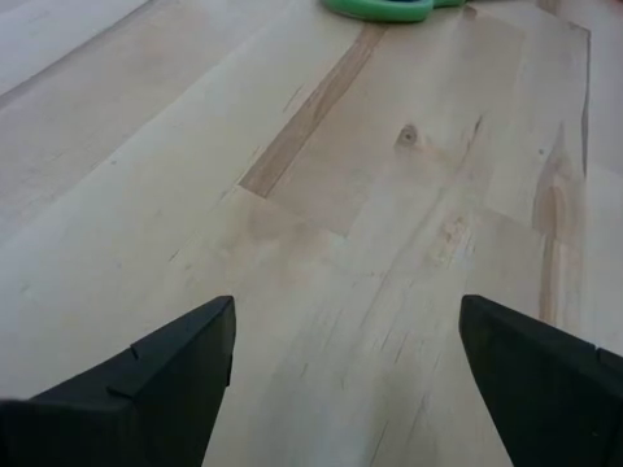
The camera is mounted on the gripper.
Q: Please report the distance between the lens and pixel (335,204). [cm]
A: About 15.8cm
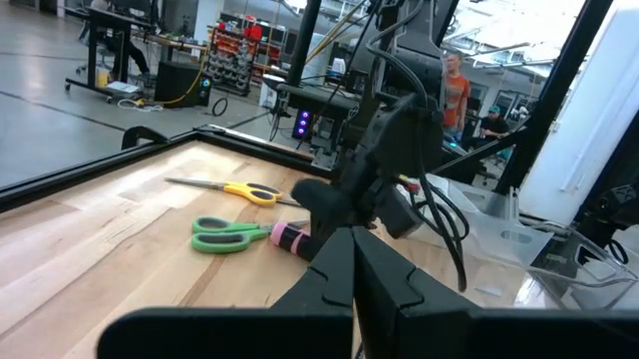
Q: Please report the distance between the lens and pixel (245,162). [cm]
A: About 70.0cm
